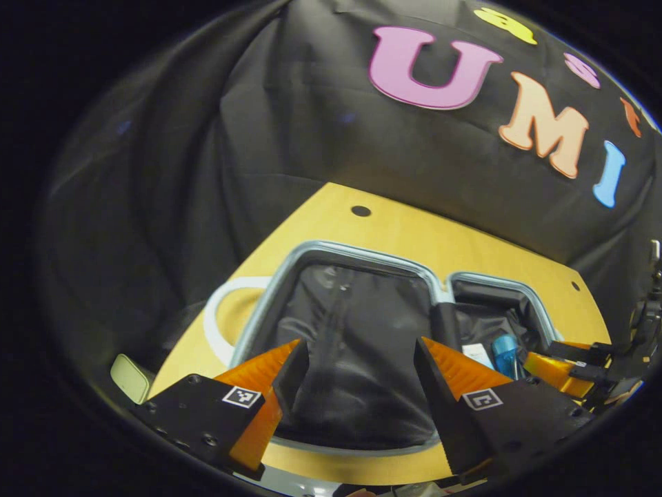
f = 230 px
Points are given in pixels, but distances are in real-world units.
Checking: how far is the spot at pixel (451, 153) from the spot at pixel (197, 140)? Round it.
69 centimetres
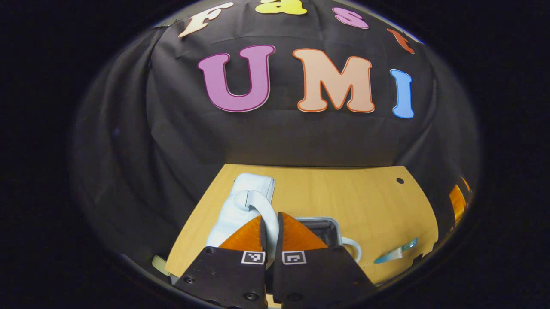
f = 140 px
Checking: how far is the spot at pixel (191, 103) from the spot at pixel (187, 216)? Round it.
84 centimetres
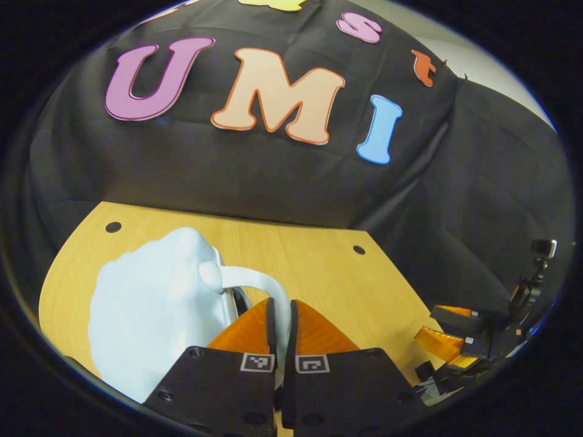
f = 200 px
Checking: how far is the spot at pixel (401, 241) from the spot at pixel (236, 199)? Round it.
73 centimetres
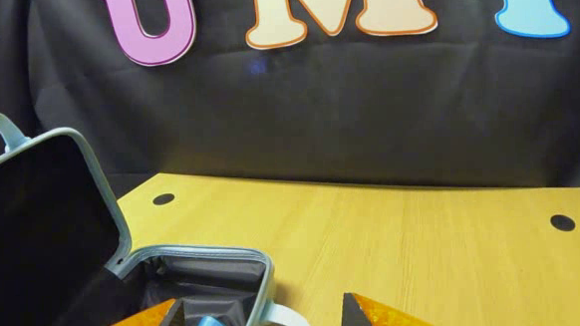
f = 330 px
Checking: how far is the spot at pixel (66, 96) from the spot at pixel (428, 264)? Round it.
107 centimetres
